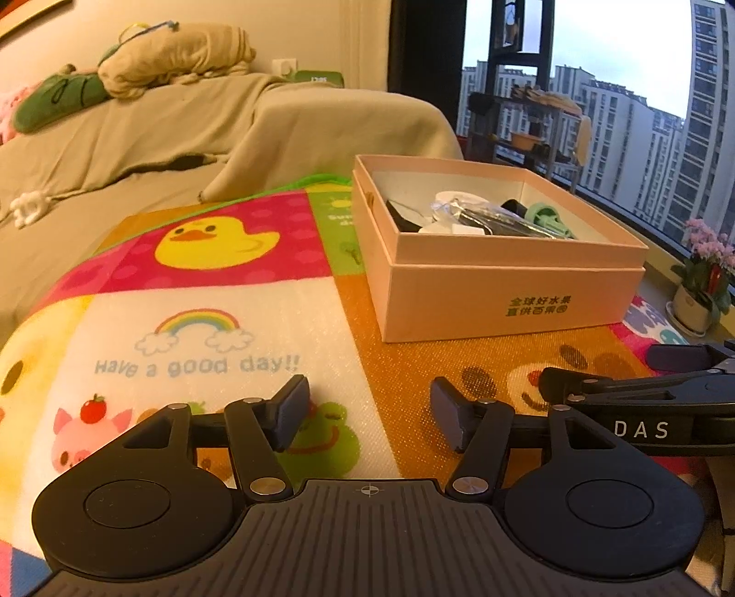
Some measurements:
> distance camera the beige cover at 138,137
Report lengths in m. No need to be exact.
0.76 meters
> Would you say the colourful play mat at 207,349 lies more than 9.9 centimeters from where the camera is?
Yes
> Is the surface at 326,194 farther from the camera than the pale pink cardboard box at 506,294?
Yes
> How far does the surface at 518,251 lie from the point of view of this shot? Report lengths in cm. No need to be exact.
17 centimeters
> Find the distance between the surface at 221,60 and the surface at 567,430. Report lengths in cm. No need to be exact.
110 centimeters
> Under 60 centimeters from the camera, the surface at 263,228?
Yes
